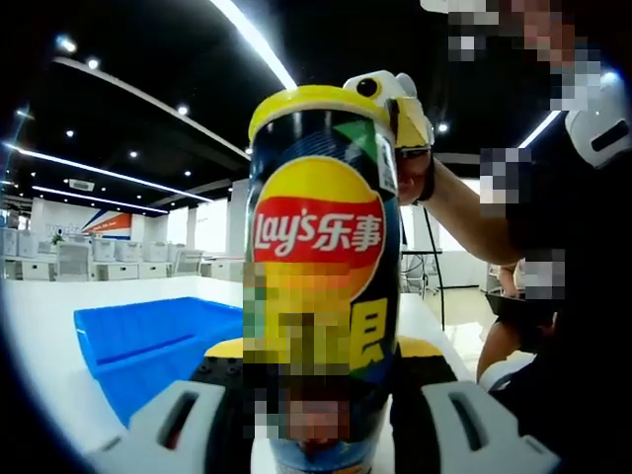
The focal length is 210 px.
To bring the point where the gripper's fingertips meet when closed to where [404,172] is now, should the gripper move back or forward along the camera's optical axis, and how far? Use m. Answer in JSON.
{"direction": "forward", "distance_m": 0.065}

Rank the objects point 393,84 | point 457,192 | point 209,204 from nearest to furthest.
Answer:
point 393,84
point 457,192
point 209,204

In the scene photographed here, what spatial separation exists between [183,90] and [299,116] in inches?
120.91

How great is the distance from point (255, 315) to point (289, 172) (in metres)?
0.051

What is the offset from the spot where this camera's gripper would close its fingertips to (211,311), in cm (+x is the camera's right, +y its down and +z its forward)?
(-17.3, 6.1, 15.3)

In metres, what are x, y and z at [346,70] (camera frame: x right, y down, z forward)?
(0.250, -1.933, 1.780)

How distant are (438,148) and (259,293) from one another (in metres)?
4.260

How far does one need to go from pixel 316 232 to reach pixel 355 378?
0.054 metres

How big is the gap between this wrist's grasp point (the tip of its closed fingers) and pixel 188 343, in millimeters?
123

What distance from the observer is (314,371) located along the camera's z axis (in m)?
0.060

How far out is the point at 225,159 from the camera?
373.3 cm

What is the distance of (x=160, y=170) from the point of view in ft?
11.504

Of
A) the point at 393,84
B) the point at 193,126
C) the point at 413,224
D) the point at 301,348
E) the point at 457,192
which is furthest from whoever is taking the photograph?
the point at 413,224

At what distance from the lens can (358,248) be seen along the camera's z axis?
2.63 inches

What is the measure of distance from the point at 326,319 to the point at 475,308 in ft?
11.346

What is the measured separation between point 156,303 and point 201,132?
3.623 meters

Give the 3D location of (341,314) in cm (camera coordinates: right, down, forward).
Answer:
(0.5, 2.4, 6.4)

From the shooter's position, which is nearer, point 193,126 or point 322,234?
point 322,234

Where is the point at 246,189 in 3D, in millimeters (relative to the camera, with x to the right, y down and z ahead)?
(-1739, -1144, 4333)

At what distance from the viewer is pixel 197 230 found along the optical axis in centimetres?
536.4

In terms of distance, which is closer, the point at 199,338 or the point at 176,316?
the point at 199,338

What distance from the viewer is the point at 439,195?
248 millimetres

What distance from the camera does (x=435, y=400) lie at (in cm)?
4.5

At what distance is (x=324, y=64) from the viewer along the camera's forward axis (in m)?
1.690

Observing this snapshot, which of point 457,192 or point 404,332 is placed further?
point 404,332

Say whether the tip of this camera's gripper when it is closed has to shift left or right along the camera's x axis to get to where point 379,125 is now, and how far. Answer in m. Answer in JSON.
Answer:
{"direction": "right", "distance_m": 0.026}

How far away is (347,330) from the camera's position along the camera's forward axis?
64 mm
